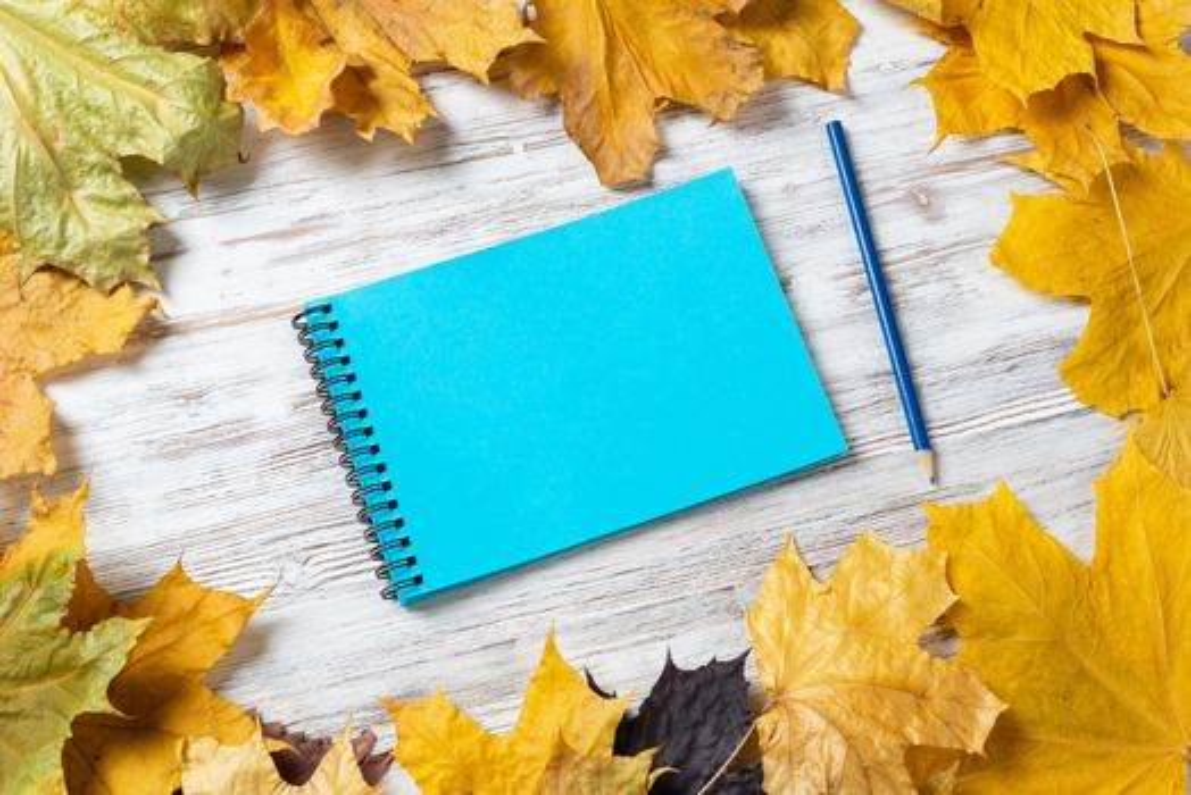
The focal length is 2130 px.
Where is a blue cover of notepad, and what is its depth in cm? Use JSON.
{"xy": [564, 385], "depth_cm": 97.2}
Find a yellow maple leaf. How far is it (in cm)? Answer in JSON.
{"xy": [1026, 116], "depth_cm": 99.9}
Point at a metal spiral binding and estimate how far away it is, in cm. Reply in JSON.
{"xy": [357, 448], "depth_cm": 95.9}
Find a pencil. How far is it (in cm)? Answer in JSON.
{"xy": [883, 298], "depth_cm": 99.2}
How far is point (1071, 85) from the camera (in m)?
1.00
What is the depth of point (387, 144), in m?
0.99
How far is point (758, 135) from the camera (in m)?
1.00
